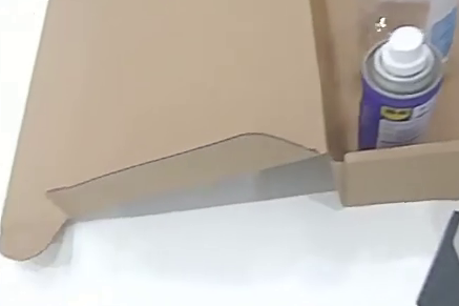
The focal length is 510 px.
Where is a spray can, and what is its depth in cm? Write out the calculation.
Pixel: (400, 72)
Edges: (362, 86), (438, 91)
Apparent span = sqrt((438 - 362)^2 + (91 - 86)^2) = 76 px
Real span ≈ 4.1 cm
Depth = focal length * real span / apparent span = 510 * 4.1 / 76 = 27.5 cm
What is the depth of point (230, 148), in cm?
28.9
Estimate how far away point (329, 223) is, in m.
0.35
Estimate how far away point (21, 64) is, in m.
0.50
